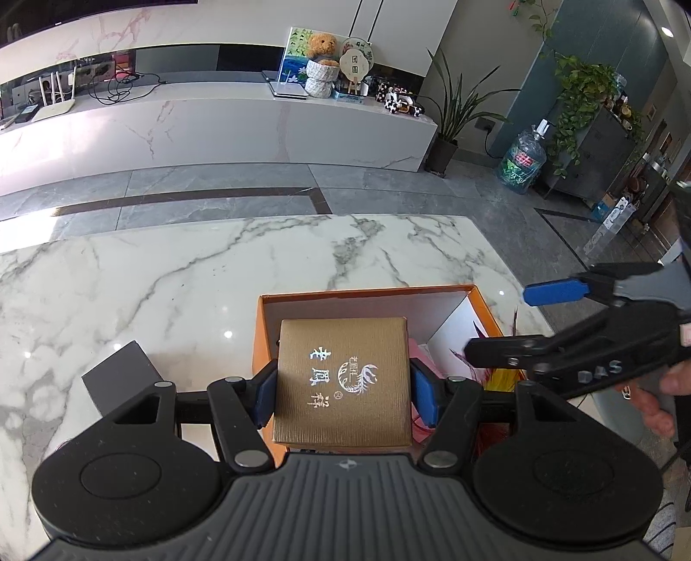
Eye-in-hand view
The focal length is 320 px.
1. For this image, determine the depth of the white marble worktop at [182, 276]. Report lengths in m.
That's 0.354 m.
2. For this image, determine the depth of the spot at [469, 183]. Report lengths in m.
That's 1.792 m.
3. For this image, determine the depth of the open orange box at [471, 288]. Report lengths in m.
That's 0.309 m.
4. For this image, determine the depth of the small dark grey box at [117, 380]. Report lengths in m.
That's 0.223 m.
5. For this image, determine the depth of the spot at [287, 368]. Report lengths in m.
That's 0.133 m.
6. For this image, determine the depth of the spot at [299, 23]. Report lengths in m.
That's 1.032 m.
